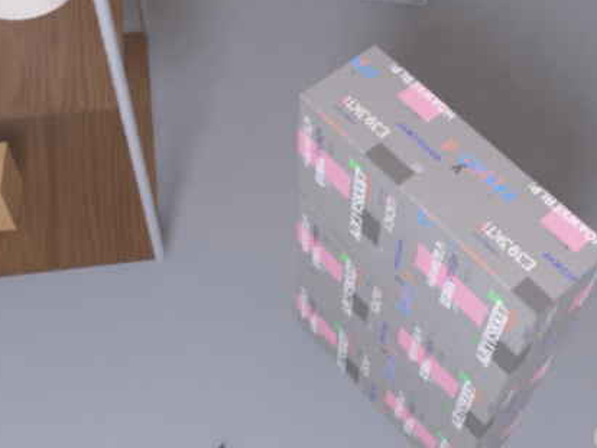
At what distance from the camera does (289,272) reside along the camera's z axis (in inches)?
32.87

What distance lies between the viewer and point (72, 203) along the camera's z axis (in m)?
0.859

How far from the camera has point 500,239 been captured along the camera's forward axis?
1.648ft

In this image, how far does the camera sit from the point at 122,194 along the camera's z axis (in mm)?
864

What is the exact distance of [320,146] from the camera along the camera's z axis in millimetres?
570

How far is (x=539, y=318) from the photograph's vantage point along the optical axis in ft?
1.614

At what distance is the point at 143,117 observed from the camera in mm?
907

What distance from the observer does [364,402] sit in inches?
30.57

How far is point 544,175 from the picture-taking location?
0.887 meters
